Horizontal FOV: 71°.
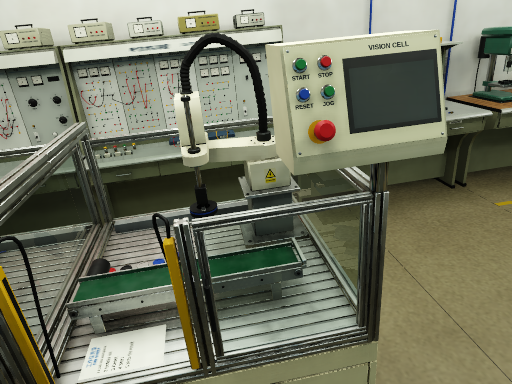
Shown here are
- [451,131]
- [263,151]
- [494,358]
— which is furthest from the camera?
[451,131]

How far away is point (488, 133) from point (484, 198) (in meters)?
0.69

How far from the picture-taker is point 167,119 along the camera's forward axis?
9.346 ft

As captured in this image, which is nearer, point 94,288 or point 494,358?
point 94,288

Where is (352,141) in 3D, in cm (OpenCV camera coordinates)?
(17.4, -9.1, 64.3)

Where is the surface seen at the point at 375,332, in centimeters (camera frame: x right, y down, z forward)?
(30.0, 35.3, 89.4)

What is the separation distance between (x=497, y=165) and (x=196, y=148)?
3.65 metres

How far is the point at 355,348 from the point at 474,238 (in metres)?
2.24

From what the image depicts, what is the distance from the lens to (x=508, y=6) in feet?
10.72

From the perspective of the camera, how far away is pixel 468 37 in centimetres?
331.6

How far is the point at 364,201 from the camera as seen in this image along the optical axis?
0.74 metres

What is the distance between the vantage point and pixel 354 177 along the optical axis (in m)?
0.83

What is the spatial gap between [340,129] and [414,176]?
3167 millimetres

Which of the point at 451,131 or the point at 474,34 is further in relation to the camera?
the point at 474,34

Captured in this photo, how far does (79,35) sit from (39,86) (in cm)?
47.9

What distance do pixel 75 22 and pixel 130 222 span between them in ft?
6.85

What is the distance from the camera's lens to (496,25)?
10.883 feet

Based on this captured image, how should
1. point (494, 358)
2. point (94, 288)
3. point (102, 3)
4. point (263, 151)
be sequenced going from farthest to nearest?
point (102, 3)
point (494, 358)
point (263, 151)
point (94, 288)

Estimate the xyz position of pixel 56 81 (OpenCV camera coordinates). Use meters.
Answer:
(-1.462, -0.810, 2.607)

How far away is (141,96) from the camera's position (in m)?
2.75

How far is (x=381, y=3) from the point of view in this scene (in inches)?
120.68

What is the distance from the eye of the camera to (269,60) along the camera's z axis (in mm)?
707

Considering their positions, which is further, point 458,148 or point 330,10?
point 458,148
